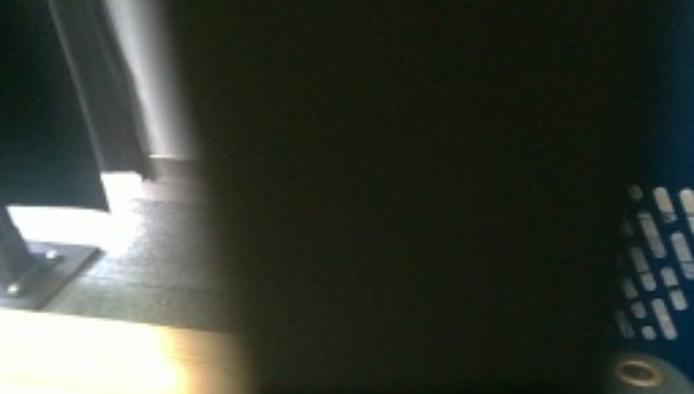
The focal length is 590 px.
Operator: What's the camera depth reading for the surface at (131, 167), in feet? Return JSON.
Robot: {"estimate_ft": 6.2}
Operator: How much distance separates the camera from the surface at (684, 42), in feet? Return JSON.
Robot: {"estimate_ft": 0.7}
Operator: Which one is closer to the lens, the surface at (140, 197) or the surface at (17, 104), in this image? Return JSON.
Robot: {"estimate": "surface at (17, 104)"}
Operator: what depth is the surface at (74, 321) at
(in feet) Return JSON.
Robot: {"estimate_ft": 1.3}
Operator: Is the surface at (121, 142) out past 4.1 ft from the camera? Return JSON.
Robot: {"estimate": true}
